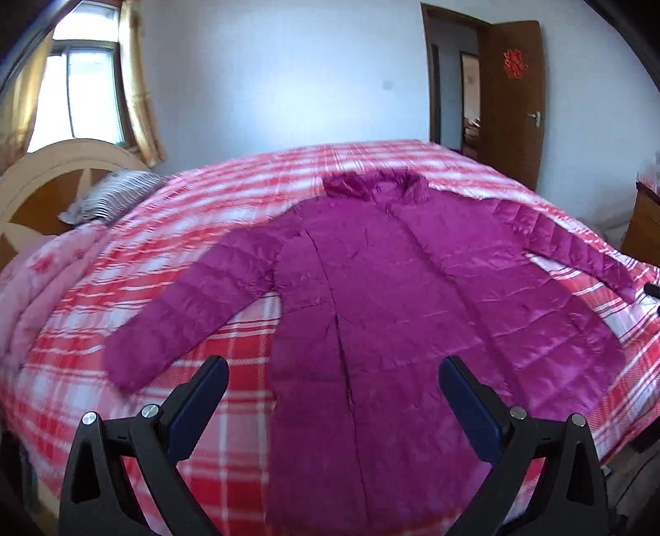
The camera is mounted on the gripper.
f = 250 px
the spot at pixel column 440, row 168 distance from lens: 28.8 inches
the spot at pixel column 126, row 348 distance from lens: 9.1 inches
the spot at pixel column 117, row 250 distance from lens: 19.9 inches
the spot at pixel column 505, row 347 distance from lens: 8.2 inches
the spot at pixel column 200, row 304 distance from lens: 11.9 inches
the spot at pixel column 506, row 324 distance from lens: 9.0 inches
